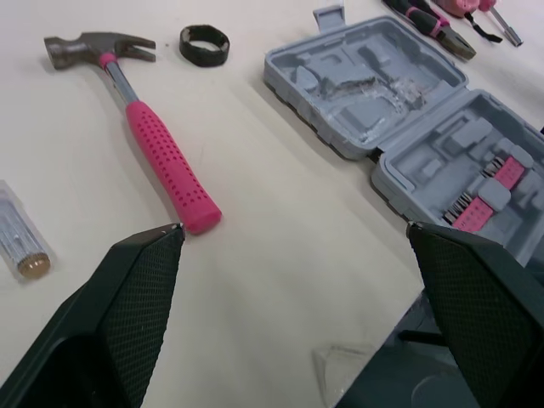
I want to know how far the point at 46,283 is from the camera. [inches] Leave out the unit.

6.5

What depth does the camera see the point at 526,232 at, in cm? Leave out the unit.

25.5

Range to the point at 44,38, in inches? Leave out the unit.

9.2

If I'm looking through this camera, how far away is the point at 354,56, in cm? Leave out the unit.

32.6

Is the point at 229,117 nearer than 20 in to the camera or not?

yes

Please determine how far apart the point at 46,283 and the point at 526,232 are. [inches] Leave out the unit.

12.7

